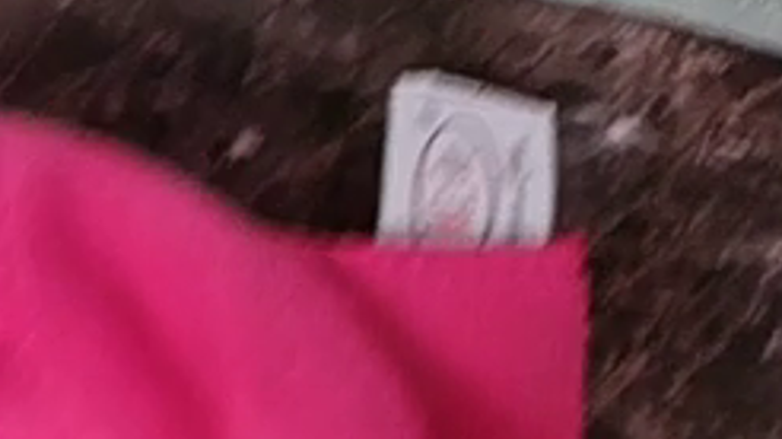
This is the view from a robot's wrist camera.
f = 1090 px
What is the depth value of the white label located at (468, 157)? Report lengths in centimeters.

16.2 cm

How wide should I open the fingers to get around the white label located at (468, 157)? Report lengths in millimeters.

26 mm

